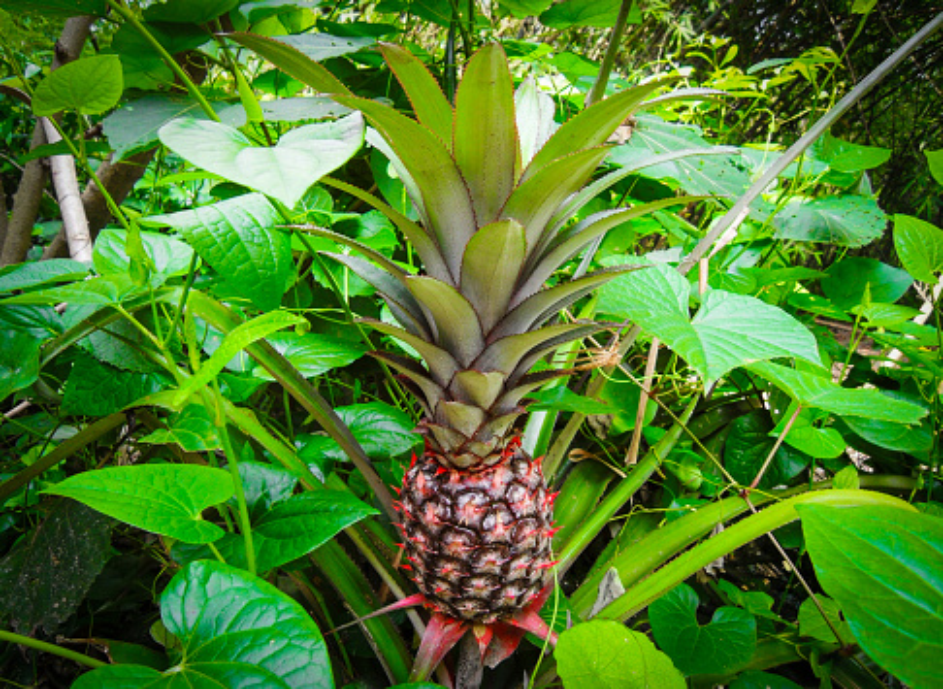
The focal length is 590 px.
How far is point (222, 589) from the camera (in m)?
0.272
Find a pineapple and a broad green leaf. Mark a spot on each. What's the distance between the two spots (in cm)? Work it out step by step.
Pineapple: at (484, 325), depth ≈ 36.3 cm
Broad green leaf: at (709, 327), depth ≈ 33.6 cm
Offset across the image ≈ 12.7 cm
Depth offset = 36.3 - 33.6 = 2.7 cm
Distance = sqrt(offset across the image^2 + depth offset^2) = sqrt(12.7^2 + 2.7^2) = 13.0 cm
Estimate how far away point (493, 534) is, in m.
0.358
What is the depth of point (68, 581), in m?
0.388
